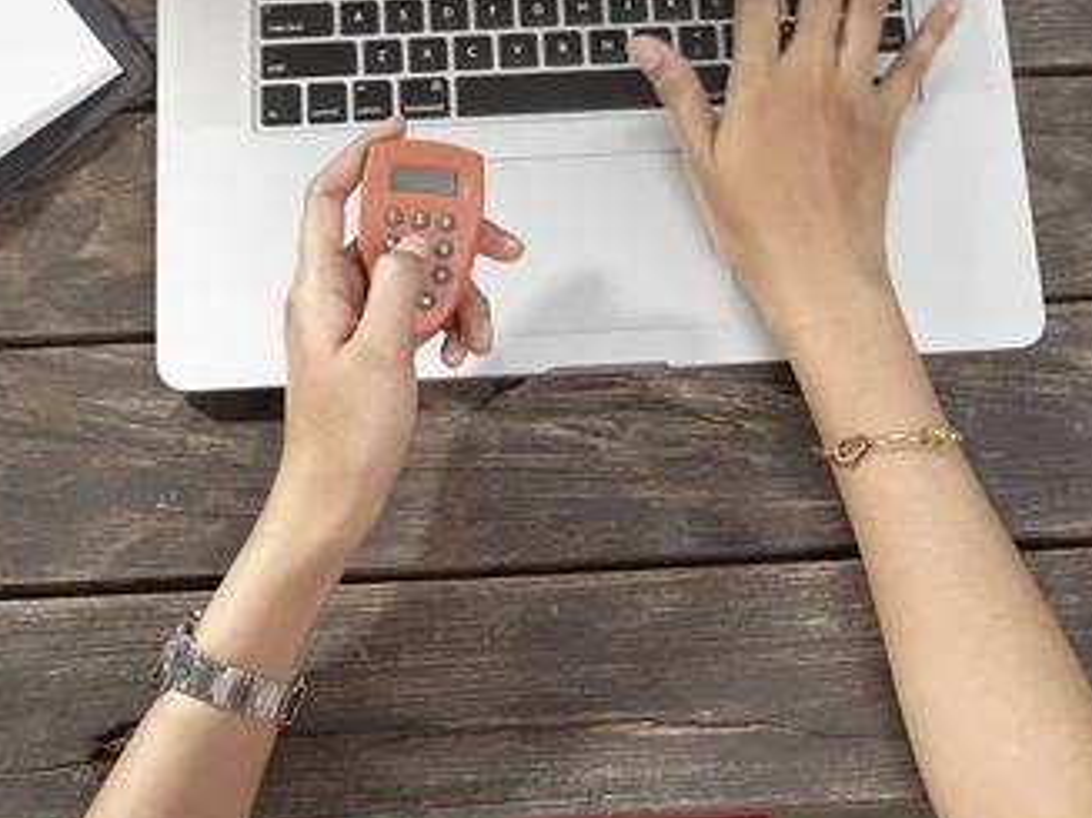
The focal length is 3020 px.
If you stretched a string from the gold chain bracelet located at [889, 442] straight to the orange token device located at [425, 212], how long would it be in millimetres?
204 mm
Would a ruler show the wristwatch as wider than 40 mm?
nope
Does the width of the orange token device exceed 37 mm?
yep
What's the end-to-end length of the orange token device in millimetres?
74 mm
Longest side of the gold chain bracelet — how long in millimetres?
57 mm
